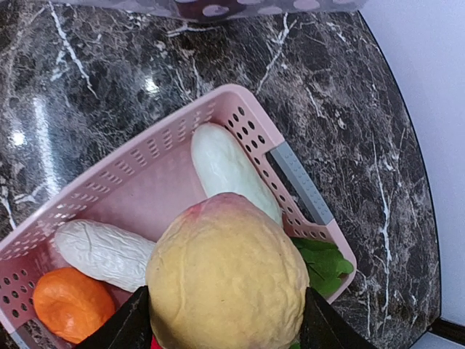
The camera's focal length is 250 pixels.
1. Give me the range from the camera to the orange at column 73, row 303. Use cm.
16.8 centimeters
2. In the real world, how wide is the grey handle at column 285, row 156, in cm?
1.5 centimeters
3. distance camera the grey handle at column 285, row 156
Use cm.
19.6 centimeters
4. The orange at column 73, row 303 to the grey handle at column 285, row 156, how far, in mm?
221 millimeters
